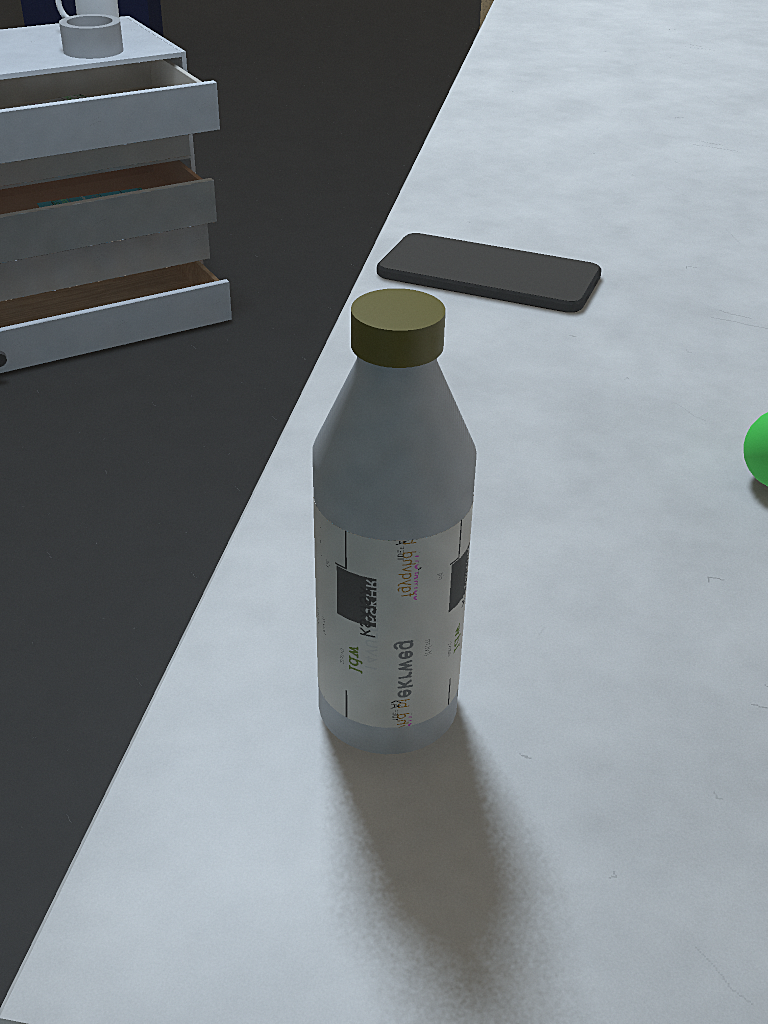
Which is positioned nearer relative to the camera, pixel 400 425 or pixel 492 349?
pixel 400 425

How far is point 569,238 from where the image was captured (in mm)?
852

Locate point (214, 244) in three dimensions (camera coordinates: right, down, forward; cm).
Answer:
(-35.8, -56.6, 237.9)

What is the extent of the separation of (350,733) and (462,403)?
269mm

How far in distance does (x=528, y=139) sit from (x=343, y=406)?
75.1 centimetres

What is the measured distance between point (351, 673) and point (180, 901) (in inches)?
3.88

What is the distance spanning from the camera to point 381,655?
1.334 ft

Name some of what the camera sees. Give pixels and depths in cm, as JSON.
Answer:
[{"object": "bottle", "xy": [392, 532], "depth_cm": 37.3}]

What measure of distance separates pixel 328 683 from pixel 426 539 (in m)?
0.086

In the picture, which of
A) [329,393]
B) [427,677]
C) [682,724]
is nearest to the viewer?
[427,677]

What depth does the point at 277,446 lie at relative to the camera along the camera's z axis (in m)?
0.613

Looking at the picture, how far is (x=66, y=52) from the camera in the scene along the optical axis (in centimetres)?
189.6

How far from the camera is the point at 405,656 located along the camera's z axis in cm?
40.7

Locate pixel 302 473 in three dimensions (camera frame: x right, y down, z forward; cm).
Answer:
(-4.3, -2.0, 59.2)

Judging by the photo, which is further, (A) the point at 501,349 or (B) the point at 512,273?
(B) the point at 512,273

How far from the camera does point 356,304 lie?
1.175 feet

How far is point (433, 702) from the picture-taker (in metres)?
0.428

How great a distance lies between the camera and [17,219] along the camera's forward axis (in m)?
1.821
